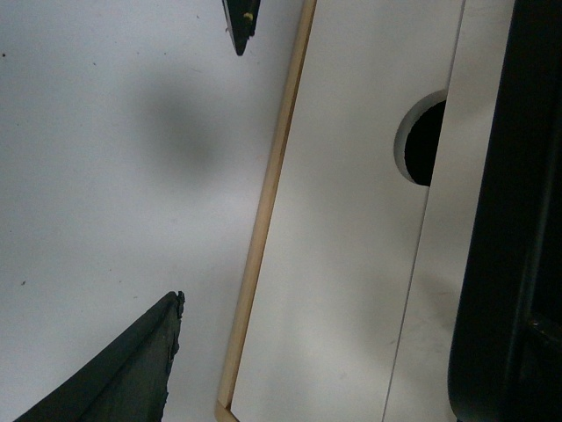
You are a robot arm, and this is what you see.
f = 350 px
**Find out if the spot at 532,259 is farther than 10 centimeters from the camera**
No.

